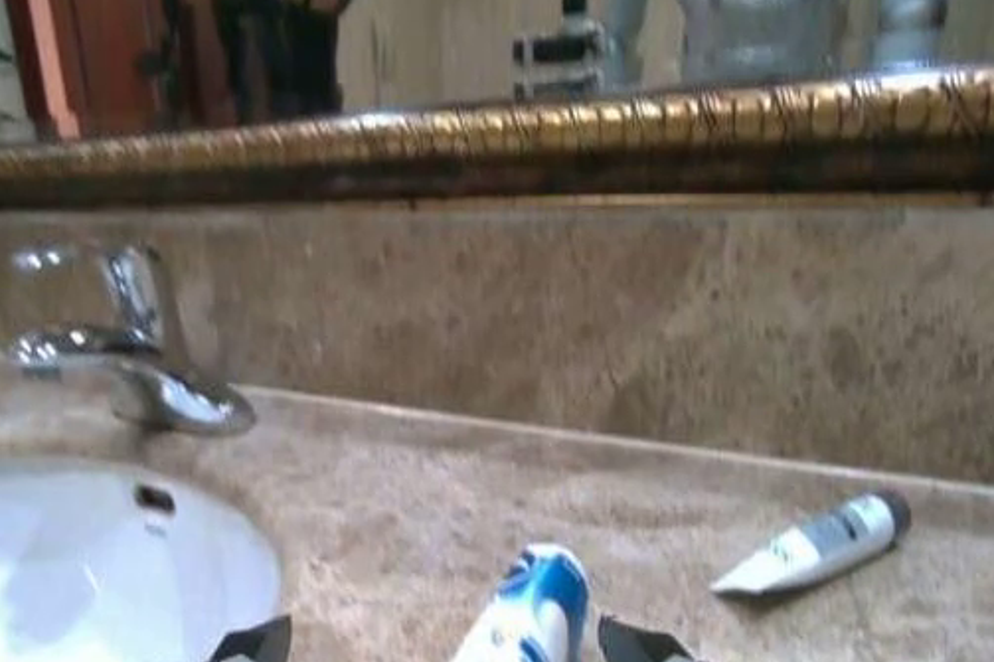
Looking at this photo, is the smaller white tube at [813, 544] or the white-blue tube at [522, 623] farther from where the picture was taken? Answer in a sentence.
Comparing how far the smaller white tube at [813, 544] and the white-blue tube at [522, 623] are from the camera, the farther is the smaller white tube.
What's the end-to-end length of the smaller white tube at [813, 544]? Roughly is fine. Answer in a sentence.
Lengthwise, the smaller white tube at [813, 544] comes in at around 11 centimeters.
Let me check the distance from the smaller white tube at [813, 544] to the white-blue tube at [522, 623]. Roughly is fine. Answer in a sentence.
The Euclidean distance from the smaller white tube at [813, 544] to the white-blue tube at [522, 623] measures 17 centimeters.
